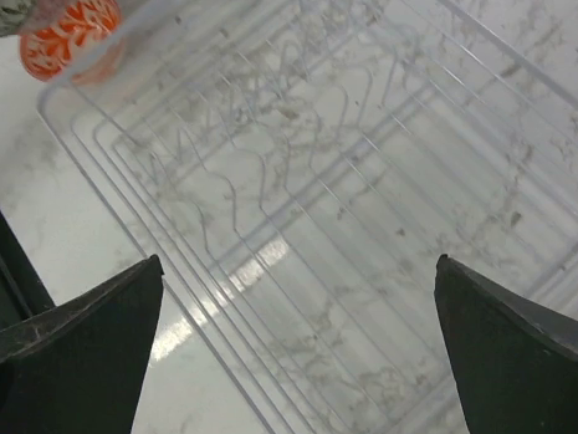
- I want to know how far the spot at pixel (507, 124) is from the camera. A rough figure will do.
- 45 cm
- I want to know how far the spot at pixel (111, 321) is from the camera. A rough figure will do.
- 11 cm
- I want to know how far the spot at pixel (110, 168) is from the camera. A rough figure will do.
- 51 cm
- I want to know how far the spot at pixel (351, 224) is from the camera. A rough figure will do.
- 45 cm
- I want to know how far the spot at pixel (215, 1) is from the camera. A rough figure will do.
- 55 cm
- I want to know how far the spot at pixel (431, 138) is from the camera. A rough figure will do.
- 46 cm
